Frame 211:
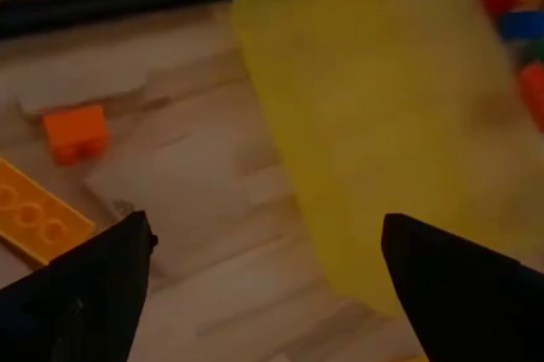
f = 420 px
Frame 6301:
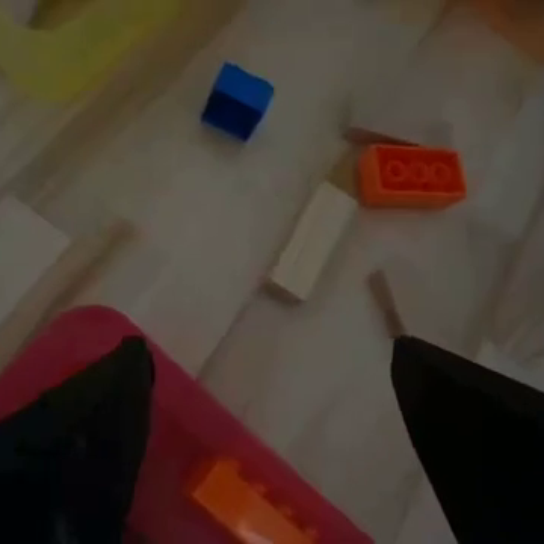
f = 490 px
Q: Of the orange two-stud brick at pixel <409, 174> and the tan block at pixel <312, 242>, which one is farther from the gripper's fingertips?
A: The orange two-stud brick
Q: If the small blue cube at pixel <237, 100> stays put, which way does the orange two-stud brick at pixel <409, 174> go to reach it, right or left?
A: Left
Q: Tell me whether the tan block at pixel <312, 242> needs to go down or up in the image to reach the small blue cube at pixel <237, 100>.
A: Up
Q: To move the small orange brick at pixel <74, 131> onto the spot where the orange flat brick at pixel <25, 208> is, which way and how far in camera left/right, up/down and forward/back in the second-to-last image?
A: 0.024 meters left, 0.042 meters down and 0.007 meters back
